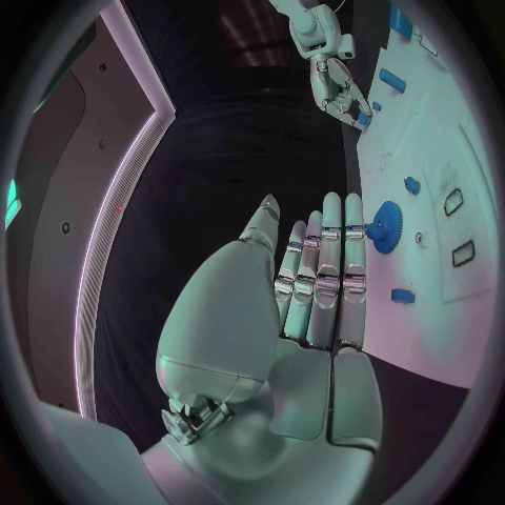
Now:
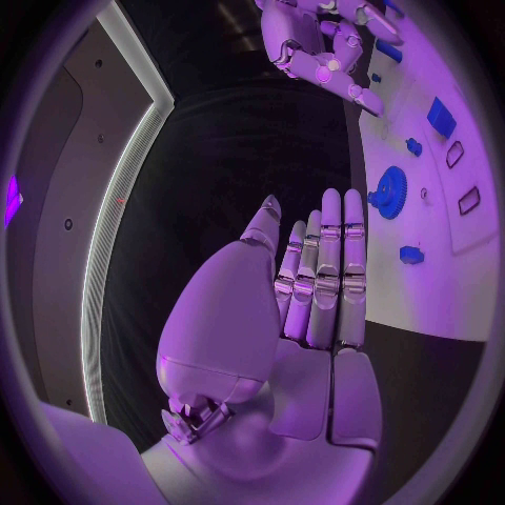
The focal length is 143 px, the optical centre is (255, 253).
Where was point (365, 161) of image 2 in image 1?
[362, 189]
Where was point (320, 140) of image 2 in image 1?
[318, 160]
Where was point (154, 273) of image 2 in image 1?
[149, 283]
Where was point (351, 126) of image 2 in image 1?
[349, 151]
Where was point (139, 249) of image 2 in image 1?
[135, 258]
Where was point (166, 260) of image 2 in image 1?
[162, 272]
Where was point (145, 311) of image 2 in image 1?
[139, 321]
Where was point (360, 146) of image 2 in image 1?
[357, 173]
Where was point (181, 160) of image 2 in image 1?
[180, 172]
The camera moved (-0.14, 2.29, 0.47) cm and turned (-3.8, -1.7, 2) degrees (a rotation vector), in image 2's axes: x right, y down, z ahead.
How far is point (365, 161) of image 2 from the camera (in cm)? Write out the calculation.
In image 1: (362, 189)
Lens distortion: too large to triangulate
Depth by eye ≈ 22.5 cm
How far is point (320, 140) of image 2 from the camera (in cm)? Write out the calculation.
In image 1: (318, 160)
Lens distortion: too large to triangulate
Depth by eye ≈ 58.5 cm
